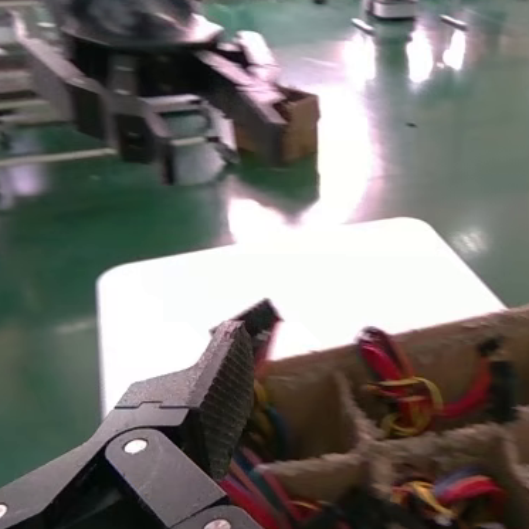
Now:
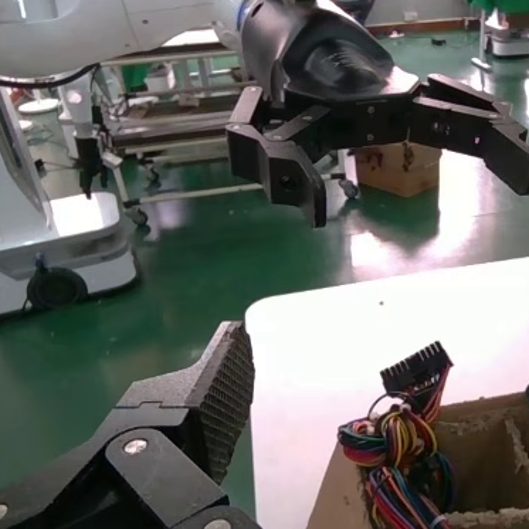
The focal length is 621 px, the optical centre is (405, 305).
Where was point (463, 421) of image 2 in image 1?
[293, 375]
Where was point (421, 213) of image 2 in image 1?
[302, 178]
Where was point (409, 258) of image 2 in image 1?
[288, 224]
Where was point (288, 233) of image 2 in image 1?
[159, 199]
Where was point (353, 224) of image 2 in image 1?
[231, 190]
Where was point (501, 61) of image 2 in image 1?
[383, 23]
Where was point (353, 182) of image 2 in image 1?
[230, 146]
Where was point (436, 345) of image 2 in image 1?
[265, 302]
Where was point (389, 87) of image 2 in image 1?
[184, 35]
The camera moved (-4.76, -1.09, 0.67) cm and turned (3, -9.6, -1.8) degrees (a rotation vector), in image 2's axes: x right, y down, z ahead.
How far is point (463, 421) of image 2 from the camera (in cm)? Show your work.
In image 1: (293, 375)
Lens distortion: small
Without the rotation = (293, 375) rotated by (-3, 9.6, 1.8) degrees = (395, 405)
Shift in x = 395 - 463 = -68 px
Pixels from centre = 395 - 405 = -10 px
Depth = (focal length × move right - pixels from centre × move ahead) / shift = (621 × (-4.76) - (-10) × 0.67) / (-68) = (-2955.96 - (-6.7)) / (-68) = -2949.26 / (-68) = 43.4 cm
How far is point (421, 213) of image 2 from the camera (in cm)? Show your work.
In image 1: (302, 178)
Lens distortion: small
Without the rotation = (302, 178) rotated by (-3, 9.6, 1.8) degrees = (411, 212)
Shift in x = 411 - 421 = -10 px
Pixels from centre = 411 - 405 = 6 px
Depth = (focal length × move right - pixels from centre × move ahead) / shift = (621 × (-4.76) - 6 × 0.67) / (-10) = (-2955.96 - 4.02) / (-10) = -2959.98 / (-10) = 296.0 cm
